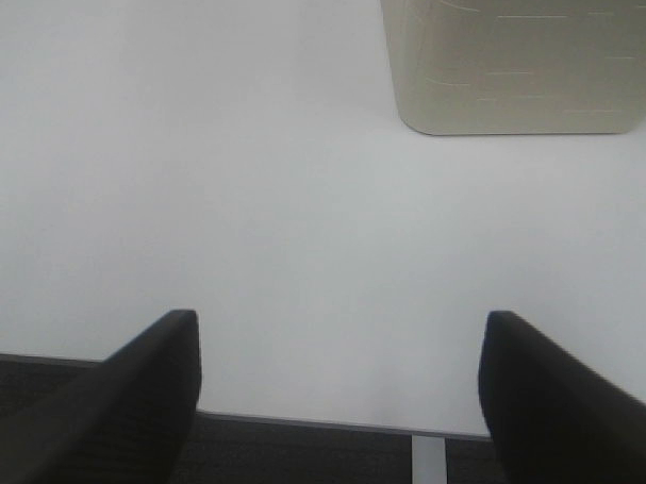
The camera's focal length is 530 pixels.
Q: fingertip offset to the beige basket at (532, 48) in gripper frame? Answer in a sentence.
You'd move 132 millimeters to the right, 46 millimeters up and 266 millimeters forward.

